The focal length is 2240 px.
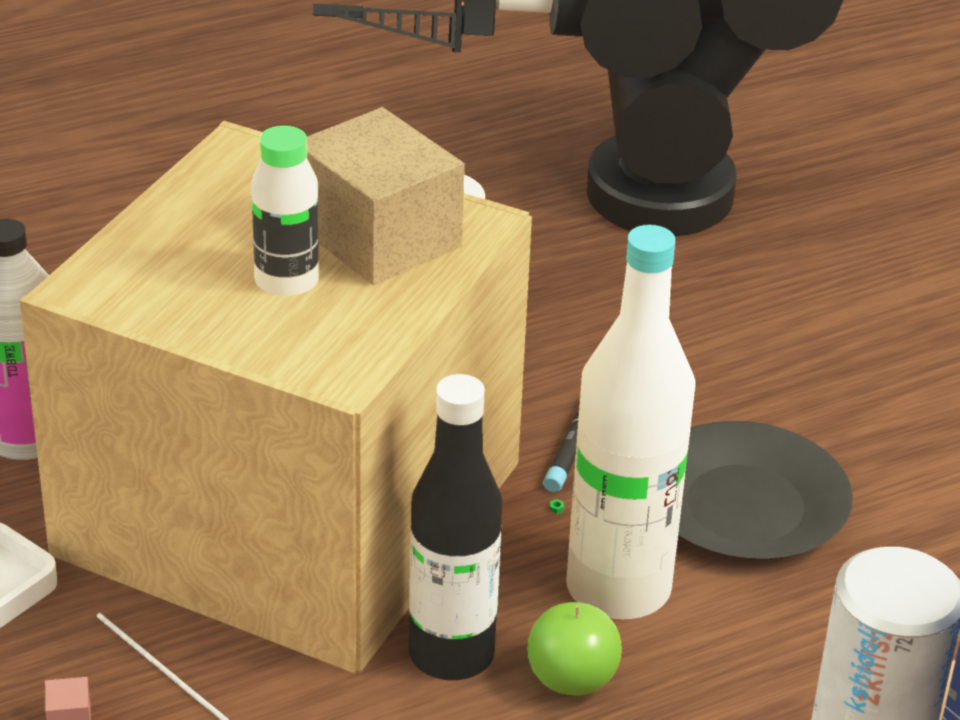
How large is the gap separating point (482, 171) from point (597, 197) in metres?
0.122

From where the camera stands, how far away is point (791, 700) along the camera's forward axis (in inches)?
60.28

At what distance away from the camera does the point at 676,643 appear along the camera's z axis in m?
1.571

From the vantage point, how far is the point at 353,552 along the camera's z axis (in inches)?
57.88

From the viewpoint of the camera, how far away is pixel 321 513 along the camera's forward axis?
4.801ft

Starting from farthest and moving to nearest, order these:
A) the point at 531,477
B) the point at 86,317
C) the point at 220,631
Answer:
1. the point at 531,477
2. the point at 220,631
3. the point at 86,317

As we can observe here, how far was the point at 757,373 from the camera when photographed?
5.966 ft

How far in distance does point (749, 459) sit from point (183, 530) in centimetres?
45.2

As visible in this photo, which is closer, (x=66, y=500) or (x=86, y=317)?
(x=86, y=317)

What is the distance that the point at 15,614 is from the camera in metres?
1.569

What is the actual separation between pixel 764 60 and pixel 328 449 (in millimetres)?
946

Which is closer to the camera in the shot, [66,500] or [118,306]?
[118,306]

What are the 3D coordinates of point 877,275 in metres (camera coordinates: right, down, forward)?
(0.342, -0.073, 1.933)

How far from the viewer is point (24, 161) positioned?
2.032 meters

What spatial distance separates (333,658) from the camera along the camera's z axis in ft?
5.052

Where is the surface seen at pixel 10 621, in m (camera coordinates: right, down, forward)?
(-0.328, 0.183, 1.567)

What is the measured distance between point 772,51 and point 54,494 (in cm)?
96.8

